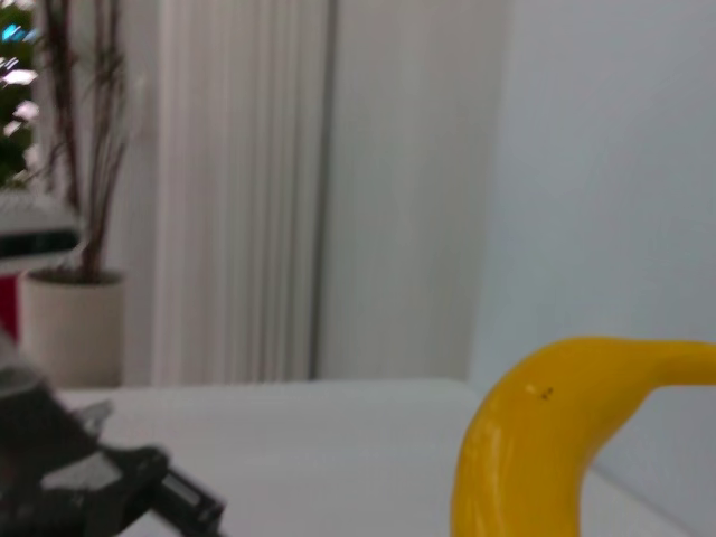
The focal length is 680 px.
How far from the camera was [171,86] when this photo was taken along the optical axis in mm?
1463

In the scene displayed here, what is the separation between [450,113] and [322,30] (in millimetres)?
621

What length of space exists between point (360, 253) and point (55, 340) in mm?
1008

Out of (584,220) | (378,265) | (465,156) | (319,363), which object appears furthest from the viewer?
(319,363)

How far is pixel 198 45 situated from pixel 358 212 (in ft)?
1.636

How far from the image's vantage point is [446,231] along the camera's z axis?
104.2cm

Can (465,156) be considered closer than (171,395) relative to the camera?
No

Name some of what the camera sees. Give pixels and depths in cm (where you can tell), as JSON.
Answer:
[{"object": "potted plant", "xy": [67, 324], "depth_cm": 187.7}, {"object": "banana", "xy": [537, 436]}]

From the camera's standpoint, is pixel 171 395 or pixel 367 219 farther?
pixel 367 219

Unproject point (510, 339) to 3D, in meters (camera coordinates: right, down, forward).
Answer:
(0.154, 0.074, 0.721)

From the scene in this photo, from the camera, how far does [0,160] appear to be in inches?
70.61

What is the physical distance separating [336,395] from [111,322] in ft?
4.529

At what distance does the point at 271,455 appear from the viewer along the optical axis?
56.4cm

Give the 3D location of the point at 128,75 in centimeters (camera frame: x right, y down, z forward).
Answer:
(-62.5, -51.3, 180.0)

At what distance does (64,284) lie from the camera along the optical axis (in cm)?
191.9

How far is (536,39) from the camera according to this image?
0.693 metres

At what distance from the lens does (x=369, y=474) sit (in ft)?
1.790

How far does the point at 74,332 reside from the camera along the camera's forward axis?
6.192 ft
